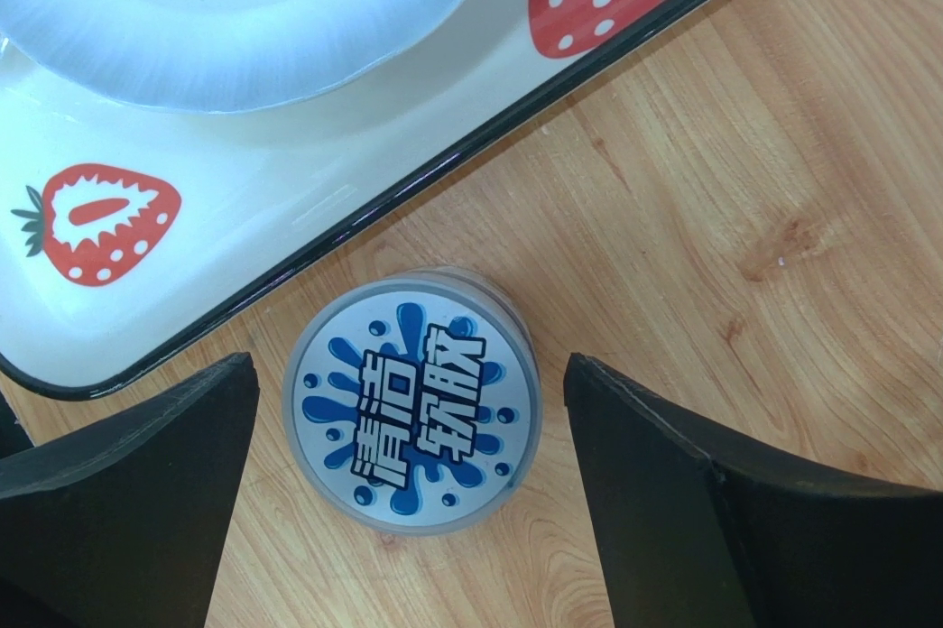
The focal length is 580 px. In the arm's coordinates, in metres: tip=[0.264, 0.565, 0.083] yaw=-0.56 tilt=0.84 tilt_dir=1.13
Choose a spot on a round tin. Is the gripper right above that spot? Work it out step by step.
Round tin: pixel (412, 396)
Spot straight below the gripper: (408, 368)
Error right in the picture ≈ 0.002 m
Error up in the picture ≈ -0.005 m
Picture right, in the arm's axes = (cos(yaw), sin(yaw)) = (cos(-0.56), sin(-0.56)) = (0.847, -0.531)
Picture up, in the arm's axes = (-sin(yaw), cos(yaw)) = (0.531, 0.847)
Move = error right * picture right + error up * picture up = 0.002 * (0.847, -0.531) + (-0.005) * (0.531, 0.847) = (-0.001, -0.005) m
Goal = tip + move = (0.264, 0.565) + (-0.001, -0.005) = (0.263, 0.560) m
Distance to move = sqrt((-0.001)^2 + (-0.005)^2) = 0.005 m
Lined up (within 0.02 m)? 0.005 < 0.02, so yes
